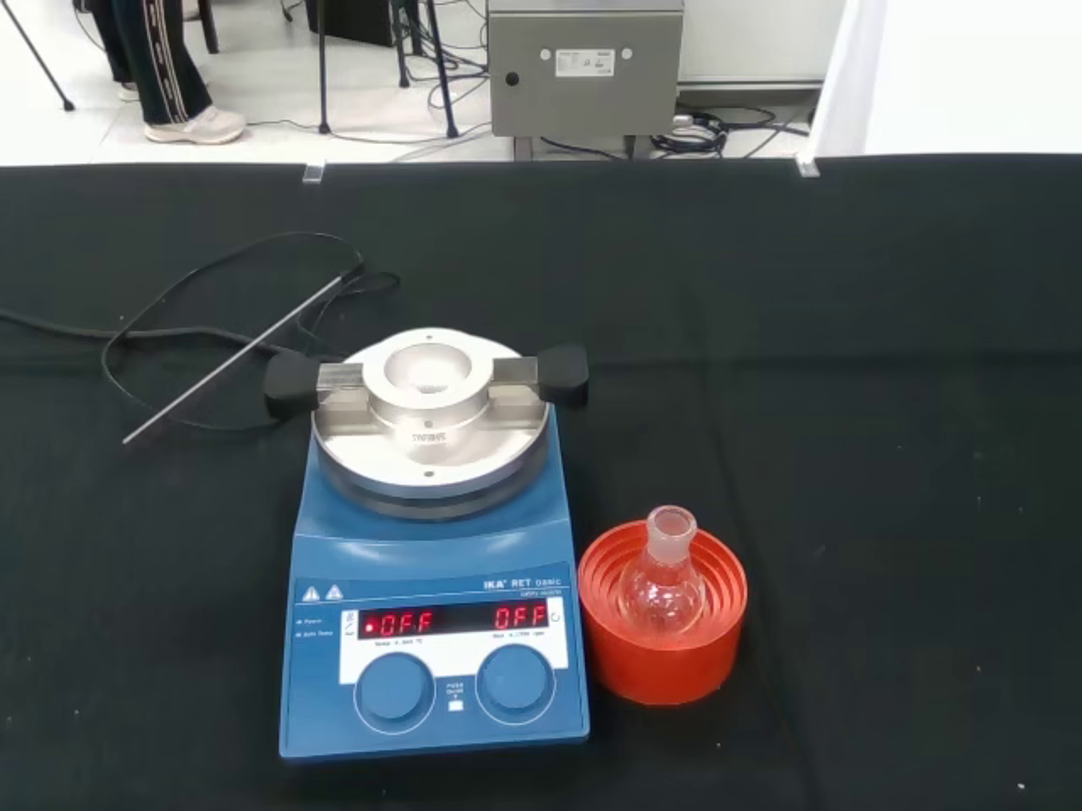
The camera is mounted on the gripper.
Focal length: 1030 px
Is the round silver top plate @ (437,431) too wide to go between the gripper's fingers at their full opening of 0.21 m? Yes or no? No
Imagine someone sliding the red ribbed stand @ (682,668) over to the round silver top plate @ (437,431). Right or left, in the image? left
To put the red ribbed stand @ (682,668) at the round silver top plate @ (437,431), which way in the frame must it move? Answer with up or down. up
